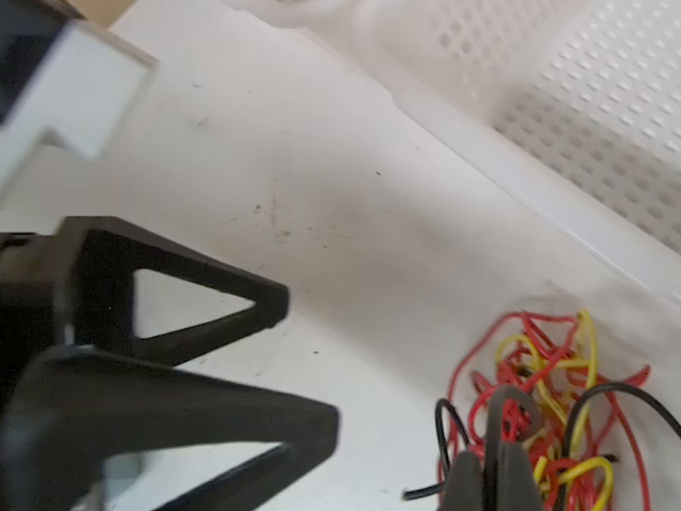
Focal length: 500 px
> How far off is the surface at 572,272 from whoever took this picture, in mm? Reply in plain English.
The depth of the surface at 572,272 is 260 mm.
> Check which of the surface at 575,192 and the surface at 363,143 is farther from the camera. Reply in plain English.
Between the surface at 575,192 and the surface at 363,143, the object deeper in the scene is the surface at 363,143.
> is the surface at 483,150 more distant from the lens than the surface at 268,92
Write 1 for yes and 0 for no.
0
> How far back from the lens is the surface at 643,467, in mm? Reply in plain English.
From the look of it, the surface at 643,467 is 214 mm from the camera.
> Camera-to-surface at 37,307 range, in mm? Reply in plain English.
Looking through the camera, the surface at 37,307 is about 180 mm away.
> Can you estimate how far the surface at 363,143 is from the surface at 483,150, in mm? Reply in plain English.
The surface at 483,150 and the surface at 363,143 are 178 mm apart.
